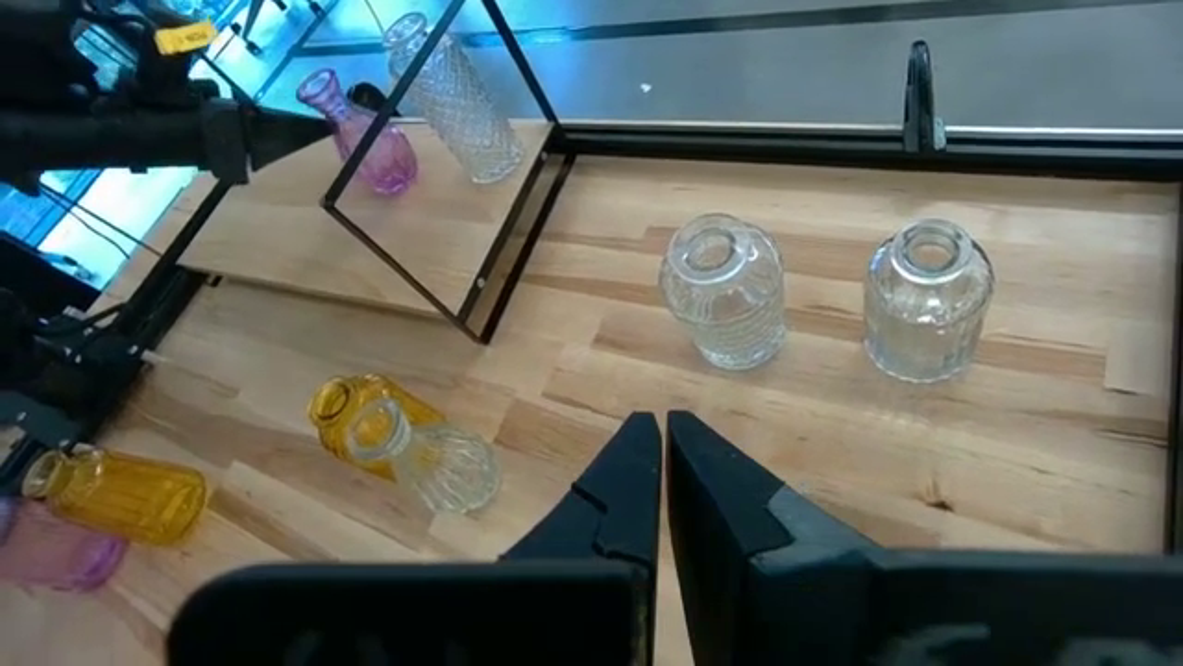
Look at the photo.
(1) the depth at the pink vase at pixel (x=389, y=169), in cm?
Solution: 51.6cm from the camera.
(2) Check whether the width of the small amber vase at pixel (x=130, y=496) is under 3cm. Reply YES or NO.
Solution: NO
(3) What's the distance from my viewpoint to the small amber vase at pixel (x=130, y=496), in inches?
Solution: Estimated at 18.3in.
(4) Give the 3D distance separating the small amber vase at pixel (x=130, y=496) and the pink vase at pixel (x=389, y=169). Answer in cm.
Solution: Around 33.2cm, point to point.
